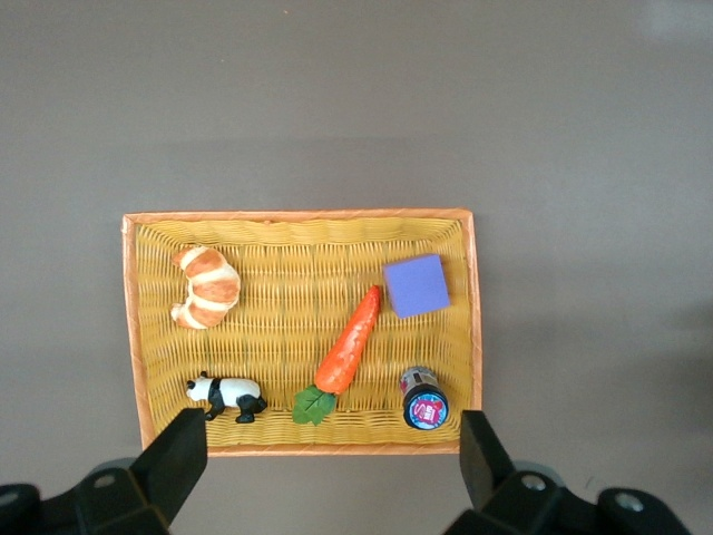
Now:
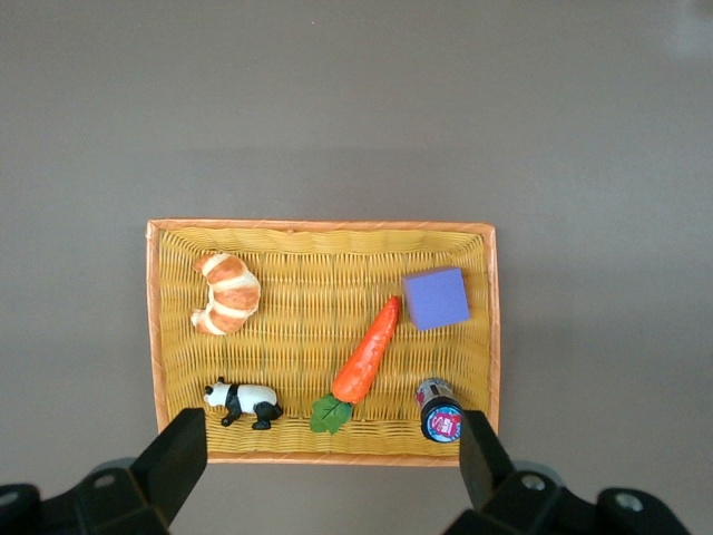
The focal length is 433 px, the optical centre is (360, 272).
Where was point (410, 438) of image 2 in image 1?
[395, 427]
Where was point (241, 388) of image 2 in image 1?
[223, 382]
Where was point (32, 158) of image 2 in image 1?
[5, 156]
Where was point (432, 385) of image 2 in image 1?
[415, 373]
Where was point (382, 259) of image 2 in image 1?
[362, 248]
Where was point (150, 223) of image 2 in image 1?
[126, 217]
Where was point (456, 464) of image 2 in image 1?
[441, 453]
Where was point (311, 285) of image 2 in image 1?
[291, 277]
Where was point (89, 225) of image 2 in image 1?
[66, 222]
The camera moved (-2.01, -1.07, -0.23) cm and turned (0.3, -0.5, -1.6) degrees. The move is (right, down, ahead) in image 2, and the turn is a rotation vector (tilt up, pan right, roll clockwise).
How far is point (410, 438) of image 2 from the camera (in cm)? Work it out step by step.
Match in image 1: (395, 427)
Lens distortion: small
Corrected for the turn = (395, 427) rotated by (-0.3, 0.5, 1.6) degrees = (394, 431)
Disparity in x = 394 − 410 = -16 px
Pixels from centre = 394 − 360 = 34 px
Depth = (focal length × move right − pixels from centre × move ahead) / disparity = (433 × (-2.01) − 34 × (-0.23)) / (-16) = (-870.33 − (-7.82)) / (-16) = -862.51 / (-16) = 53.9 cm
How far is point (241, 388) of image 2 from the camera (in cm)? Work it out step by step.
Match in image 1: (223, 382)
Lens distortion: small
Corrected for the turn = (223, 382) rotated by (-0.3, 0.5, 1.6) degrees = (224, 380)
Disparity in x = 224 − 241 = -17 px
Pixels from centre = 224 − 360 = -136 px
Depth = (focal length × move right − pixels from centre × move ahead) / disparity = (433 × (-2.01) − (-136) × (-0.23)) / (-17) = (-870.33 − 31.28) / (-17) = -901.61 / (-17) = 53.0 cm
